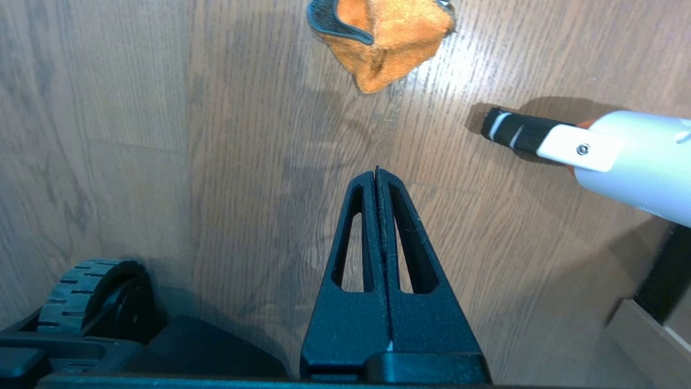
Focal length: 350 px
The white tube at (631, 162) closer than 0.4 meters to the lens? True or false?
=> true
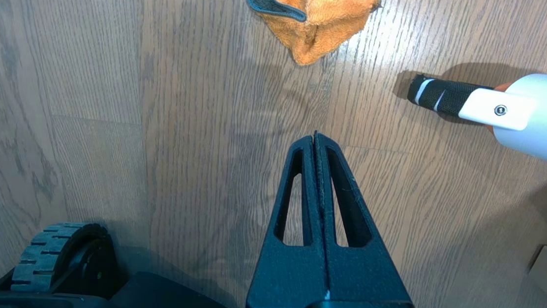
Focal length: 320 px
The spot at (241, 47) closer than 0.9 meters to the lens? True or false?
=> true
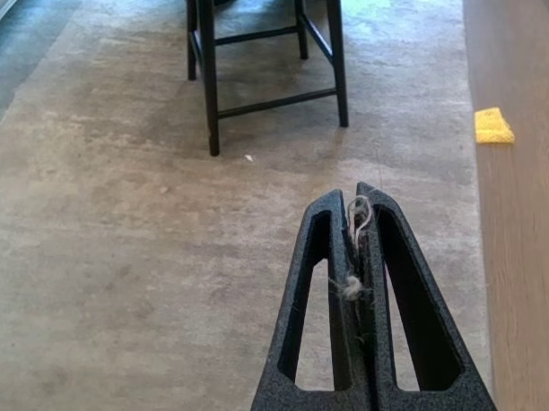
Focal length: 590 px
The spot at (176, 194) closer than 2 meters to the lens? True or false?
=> true
